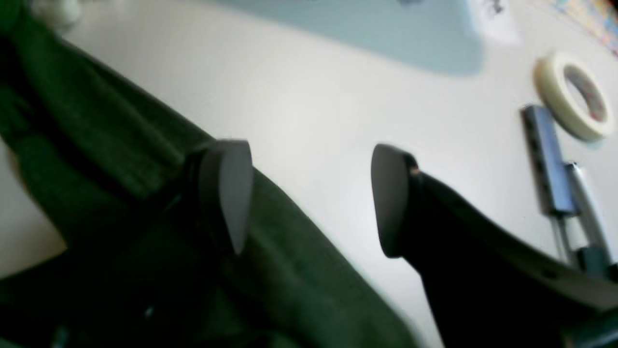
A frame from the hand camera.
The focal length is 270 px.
- Which one's further back, the spot at (308, 45) or the spot at (441, 192)?
- Looks like the spot at (308, 45).
- closer one? the spot at (334, 221) / the spot at (474, 100)
- The spot at (334, 221) is the nearer one.
- Report the depth value at the spot at (127, 151).
- Roughly 15.5 centimeters.
- distance from camera to the spot at (502, 56)?
- Roughly 32.8 centimeters from the viewpoint.
- the depth at the spot at (323, 231)?
- 17.6 centimeters.
- How much distance lies between the spot at (127, 151) and the spot at (334, 221), point to point?
- Around 13.5 centimeters.
- What is the Euclidean distance between the spot at (308, 45) and the spot at (474, 100)?
- They're about 18.7 centimeters apart.
- How far is the spot at (441, 192) away from the spot at (502, 56)?
- About 35.9 centimeters, straight-line.
